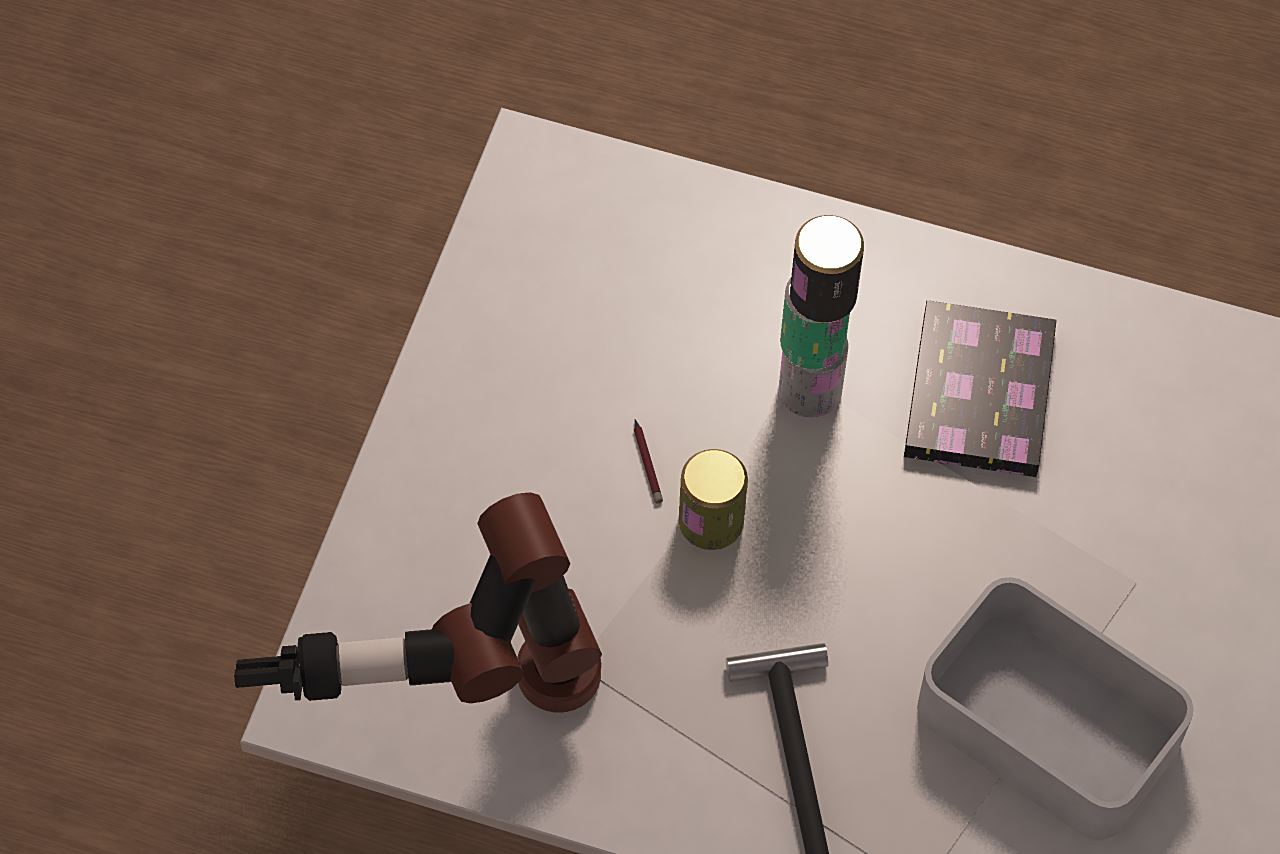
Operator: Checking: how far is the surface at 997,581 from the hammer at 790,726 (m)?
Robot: 0.28 m
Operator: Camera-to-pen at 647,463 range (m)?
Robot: 3.57 m
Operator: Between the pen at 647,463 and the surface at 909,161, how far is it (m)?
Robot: 1.49 m
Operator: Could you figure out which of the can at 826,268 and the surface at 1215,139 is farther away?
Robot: the surface at 1215,139
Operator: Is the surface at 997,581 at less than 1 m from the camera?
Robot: no
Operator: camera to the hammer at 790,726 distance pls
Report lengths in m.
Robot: 3.39 m
